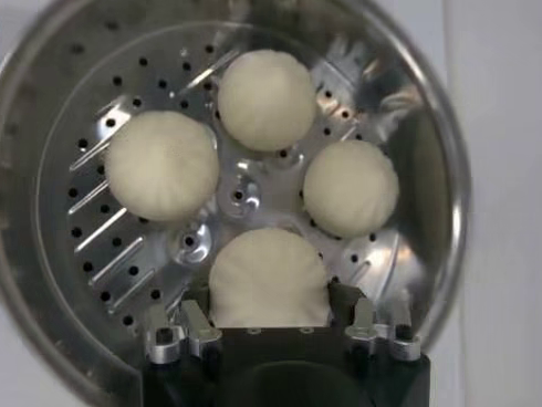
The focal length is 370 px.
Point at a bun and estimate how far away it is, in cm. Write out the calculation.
Position in the image: (266, 277)
Endpoints: (209, 280), (326, 276)
Span in the image = √((326 - 209)² + (280 - 276)²) = 117 px
Physical span ≈ 7.7 cm
Depth = focal length · physical span / span in the image = 370 · 7.7 / 117 = 24.4 cm
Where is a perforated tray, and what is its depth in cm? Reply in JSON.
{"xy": [110, 249], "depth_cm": 25.3}
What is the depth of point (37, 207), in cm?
24.2
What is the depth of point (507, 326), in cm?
48.0
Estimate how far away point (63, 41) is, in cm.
21.6
